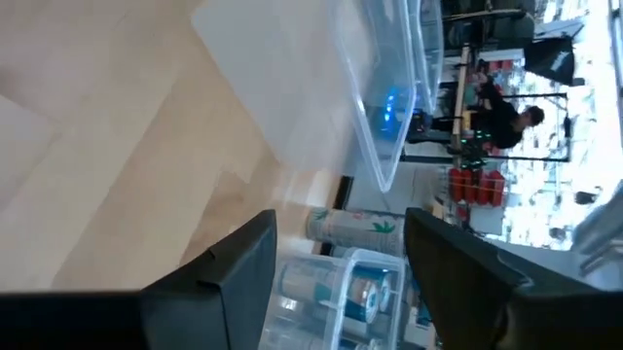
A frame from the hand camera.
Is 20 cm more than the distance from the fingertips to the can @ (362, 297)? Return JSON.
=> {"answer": false}
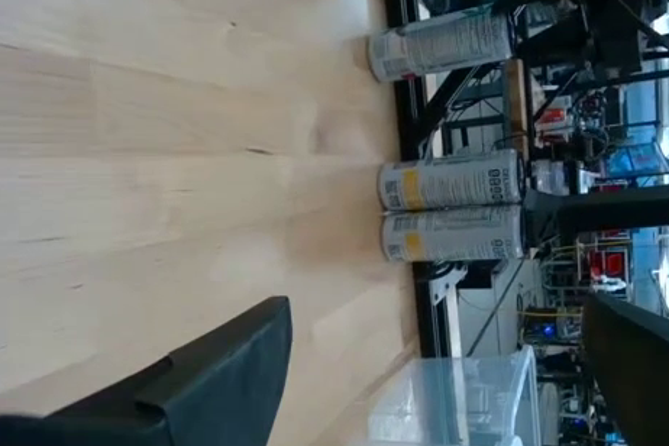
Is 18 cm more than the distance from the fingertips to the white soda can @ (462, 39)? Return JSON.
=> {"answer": false}
